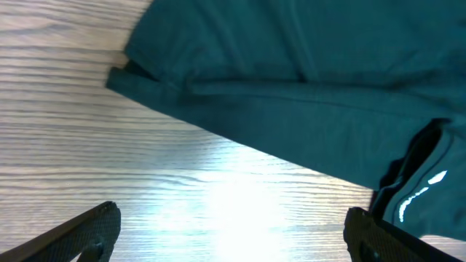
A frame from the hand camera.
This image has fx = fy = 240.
distance camera the garment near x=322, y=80
Answer in a sentence.
=> The garment is at a depth of 22.9 centimetres.
If you want to line up with the garment, is it a left or a right move? Answer in a sentence.
=> Relative to my fingers, the garment is on my right.
up or down, gripper frame, gripper line to the garment, how far
Answer in a sentence.
=> Aligning the fingers with the garment, as seen in the wrist camera, takes a vertical move of 1.6 centimetres up.
